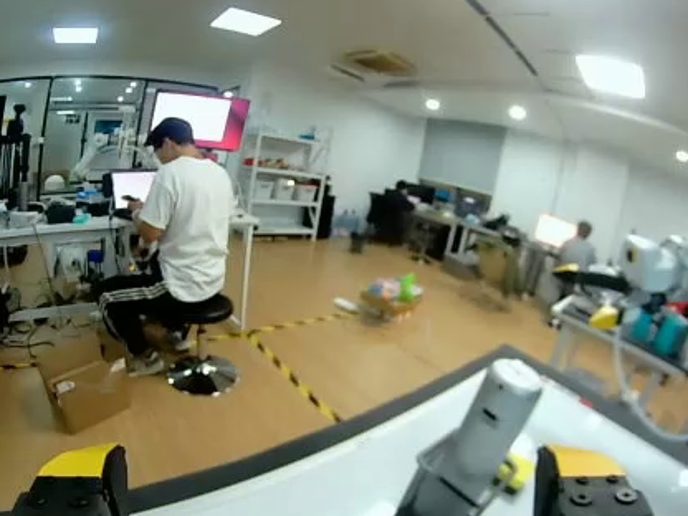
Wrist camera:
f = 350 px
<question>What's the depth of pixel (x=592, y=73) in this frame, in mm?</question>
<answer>2242 millimeters</answer>
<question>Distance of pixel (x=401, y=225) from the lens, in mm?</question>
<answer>5819 millimeters</answer>
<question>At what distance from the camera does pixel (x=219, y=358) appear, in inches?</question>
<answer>71.5 inches</answer>
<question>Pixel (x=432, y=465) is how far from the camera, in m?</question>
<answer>0.263 meters</answer>
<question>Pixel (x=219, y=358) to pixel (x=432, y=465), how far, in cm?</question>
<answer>177.7 centimeters</answer>
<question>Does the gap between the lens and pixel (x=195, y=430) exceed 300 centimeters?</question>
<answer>no</answer>
